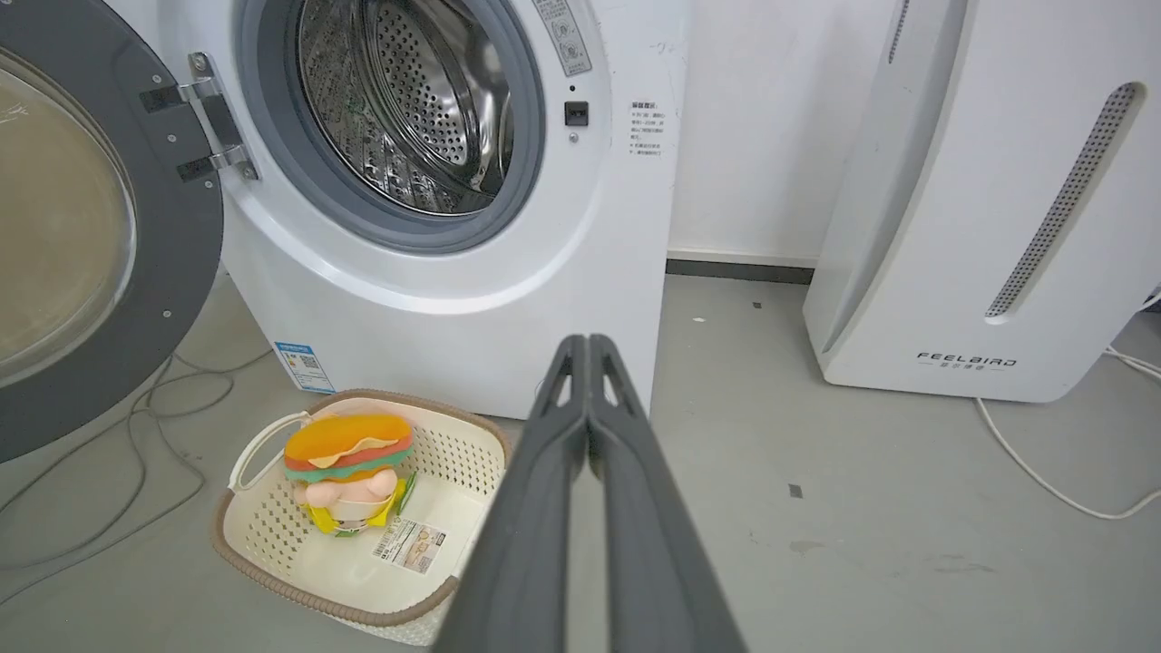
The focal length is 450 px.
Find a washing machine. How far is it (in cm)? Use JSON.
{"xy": [409, 151], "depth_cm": 83.4}
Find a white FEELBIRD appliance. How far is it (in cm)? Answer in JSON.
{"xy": [990, 270], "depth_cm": 57.1}
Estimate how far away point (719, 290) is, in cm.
102.8
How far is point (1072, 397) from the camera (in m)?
0.72
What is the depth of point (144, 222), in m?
0.44
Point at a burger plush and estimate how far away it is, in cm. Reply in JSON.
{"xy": [345, 452], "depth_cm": 52.5}
